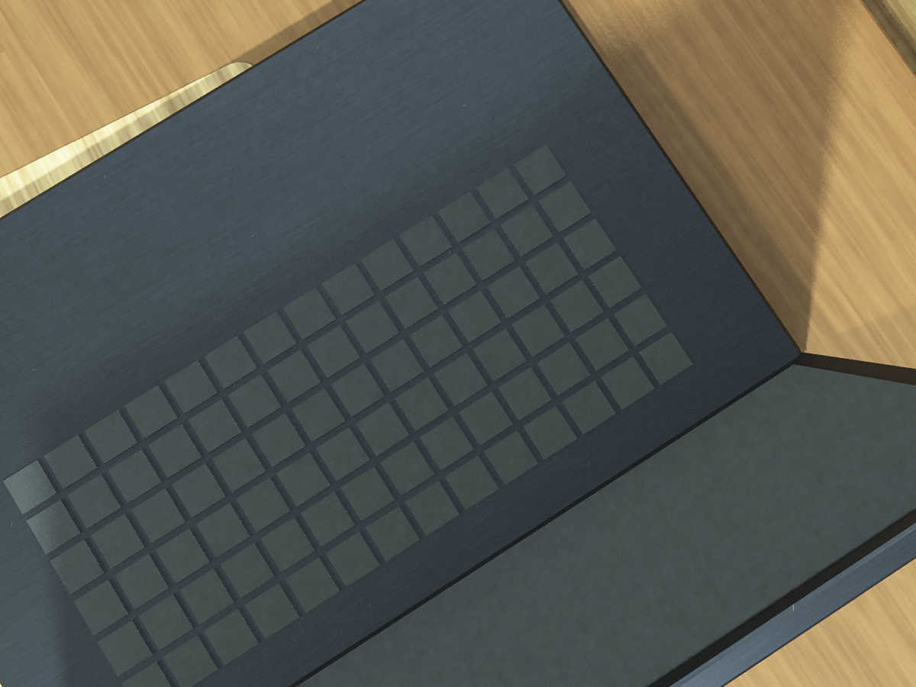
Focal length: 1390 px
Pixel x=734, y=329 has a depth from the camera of fifty-eight centimetres.
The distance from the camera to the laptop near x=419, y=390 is fifty-seven centimetres.
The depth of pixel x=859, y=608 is fifty-seven centimetres.
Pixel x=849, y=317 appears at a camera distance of fifty-nine centimetres.
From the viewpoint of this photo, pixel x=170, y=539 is fifty-six centimetres away.
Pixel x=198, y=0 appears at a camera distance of sixty-one centimetres.
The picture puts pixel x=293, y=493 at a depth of fifty-six centimetres.
